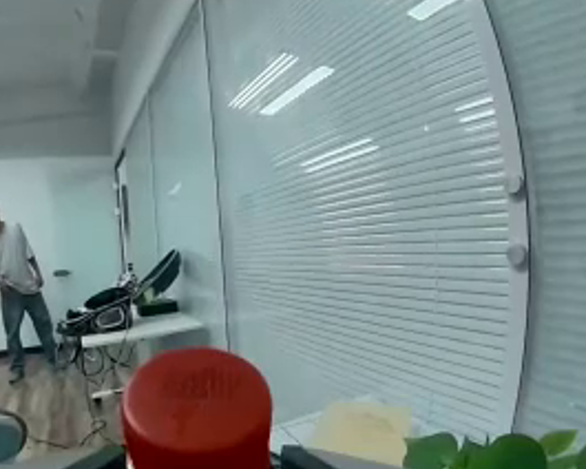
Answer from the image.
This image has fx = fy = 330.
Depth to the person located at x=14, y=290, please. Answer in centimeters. 242 cm.
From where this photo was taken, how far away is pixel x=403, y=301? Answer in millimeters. It's about 720 mm away.
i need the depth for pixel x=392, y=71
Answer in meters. Depth: 0.72 m.
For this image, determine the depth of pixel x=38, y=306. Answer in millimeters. Maybe 2638 mm.
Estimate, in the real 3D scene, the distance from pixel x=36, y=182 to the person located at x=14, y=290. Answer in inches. Looks like 65 in.
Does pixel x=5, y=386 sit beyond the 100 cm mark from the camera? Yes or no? Yes.
